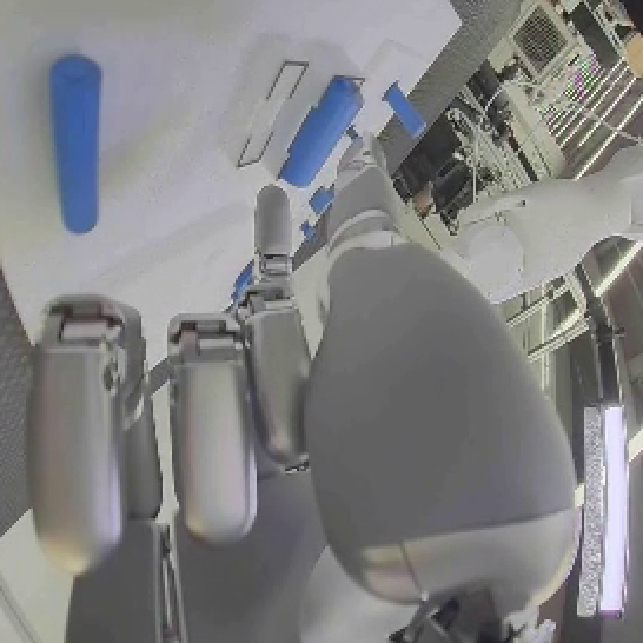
Question: I want to know how far point <177, 64> is from the camera. I need it in inches. Tell me briefly.
Answer: Depth: 3.6 in.

Question: From this vantage point, how far off is point <102, 173>? I need it in inches. Tell me briefly.
Answer: Roughly 3.9 in from the viewpoint.

Question: Is point <446, 156> nearer than 30 in to the camera or not?
Answer: no

Question: What is the depth value of point <368, 88>? I need it in inches. Tell me briefly.
Answer: The camera is 8.7 in from point <368, 88>.

